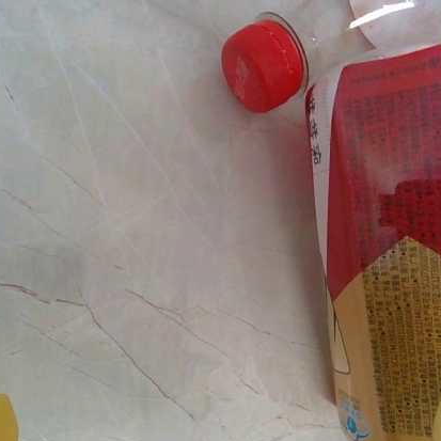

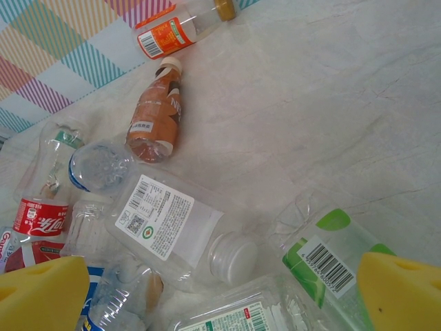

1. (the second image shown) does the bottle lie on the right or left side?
Left.
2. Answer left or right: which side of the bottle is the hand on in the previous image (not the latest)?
Left.
